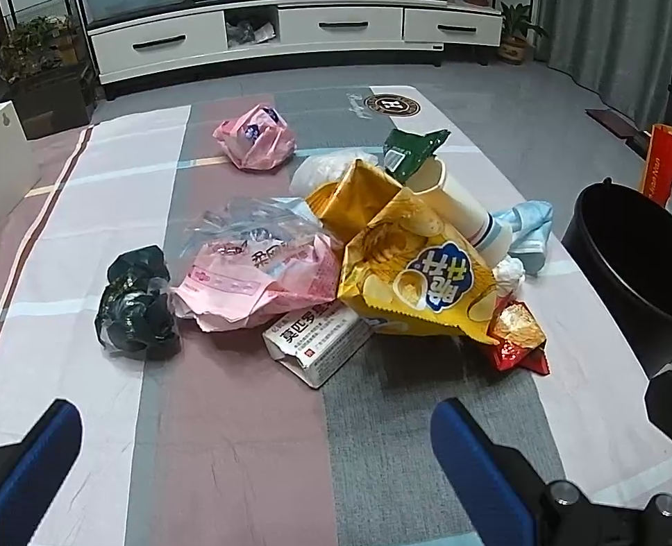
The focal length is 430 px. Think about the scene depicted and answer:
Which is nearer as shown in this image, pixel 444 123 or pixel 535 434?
pixel 535 434

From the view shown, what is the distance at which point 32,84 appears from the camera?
4.473 ft

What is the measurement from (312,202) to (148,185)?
0.295m

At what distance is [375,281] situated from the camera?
0.686ft

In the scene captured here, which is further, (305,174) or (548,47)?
(548,47)

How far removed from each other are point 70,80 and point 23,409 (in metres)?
1.654

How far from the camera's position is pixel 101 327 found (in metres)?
0.258

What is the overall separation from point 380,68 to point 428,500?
203.8 cm

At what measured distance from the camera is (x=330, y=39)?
5.848 feet

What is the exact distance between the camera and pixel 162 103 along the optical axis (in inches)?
63.73

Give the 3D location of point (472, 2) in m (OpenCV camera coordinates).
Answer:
(0.835, -1.486, 1.958)

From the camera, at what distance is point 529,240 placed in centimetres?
34.0

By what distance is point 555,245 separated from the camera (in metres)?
0.392

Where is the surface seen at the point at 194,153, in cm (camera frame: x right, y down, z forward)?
(-16.7, -14.6, 48.2)

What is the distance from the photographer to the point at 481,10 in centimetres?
186.0

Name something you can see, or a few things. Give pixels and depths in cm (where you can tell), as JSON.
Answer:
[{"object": "table", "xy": [244, 497], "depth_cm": 21.9}, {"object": "red wrapper", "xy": [518, 337], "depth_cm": 28.3}, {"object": "black bag", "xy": [137, 306], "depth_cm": 25.2}, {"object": "small carton", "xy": [317, 347], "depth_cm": 27.1}, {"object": "paper cup", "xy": [470, 216], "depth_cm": 28.4}, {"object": "black bin", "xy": [643, 271]}]

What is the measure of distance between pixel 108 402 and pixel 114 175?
306mm

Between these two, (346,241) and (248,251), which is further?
(248,251)
